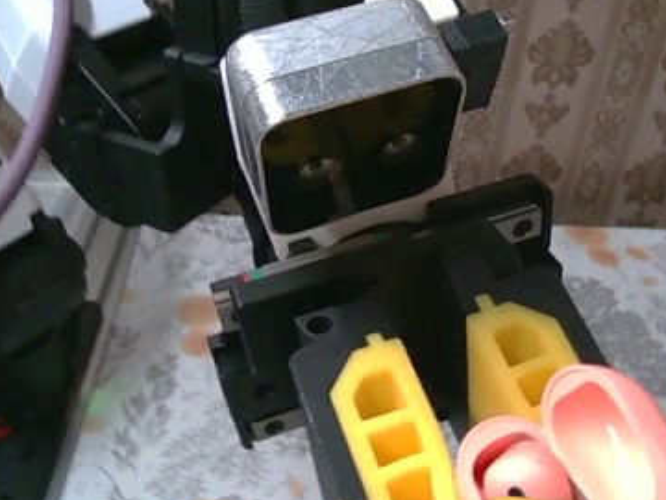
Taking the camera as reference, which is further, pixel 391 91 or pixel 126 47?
pixel 126 47

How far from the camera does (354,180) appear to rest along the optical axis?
0.493 feet

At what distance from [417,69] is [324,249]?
0.067 meters

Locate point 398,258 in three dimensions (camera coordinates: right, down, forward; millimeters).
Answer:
(16, 2, 181)

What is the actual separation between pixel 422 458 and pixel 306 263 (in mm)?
58

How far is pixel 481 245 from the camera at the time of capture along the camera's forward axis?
183 millimetres

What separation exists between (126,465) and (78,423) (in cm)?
5.4

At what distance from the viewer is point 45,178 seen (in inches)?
29.84

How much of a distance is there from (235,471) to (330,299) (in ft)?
1.126

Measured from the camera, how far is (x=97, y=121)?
27.1 centimetres

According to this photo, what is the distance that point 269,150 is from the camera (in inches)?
5.21

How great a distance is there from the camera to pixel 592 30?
705 mm

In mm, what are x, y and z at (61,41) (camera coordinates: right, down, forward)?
(-99, -76, 267)

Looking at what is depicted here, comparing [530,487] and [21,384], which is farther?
[21,384]

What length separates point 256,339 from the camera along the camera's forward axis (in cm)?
18.1

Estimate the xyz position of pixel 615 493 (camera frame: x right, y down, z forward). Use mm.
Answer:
(50, 43, 126)

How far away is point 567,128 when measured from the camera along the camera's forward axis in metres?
0.769

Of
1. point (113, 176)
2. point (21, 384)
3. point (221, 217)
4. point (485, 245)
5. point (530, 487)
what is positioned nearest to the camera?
point (530, 487)

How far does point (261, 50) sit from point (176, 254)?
0.559 m

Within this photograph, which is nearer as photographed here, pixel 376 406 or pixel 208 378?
pixel 376 406

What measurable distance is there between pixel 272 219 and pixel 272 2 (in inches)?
3.88

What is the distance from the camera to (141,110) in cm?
26.6

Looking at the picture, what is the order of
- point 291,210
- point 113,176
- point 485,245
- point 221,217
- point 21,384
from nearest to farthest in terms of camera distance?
point 291,210 < point 485,245 < point 113,176 < point 21,384 < point 221,217
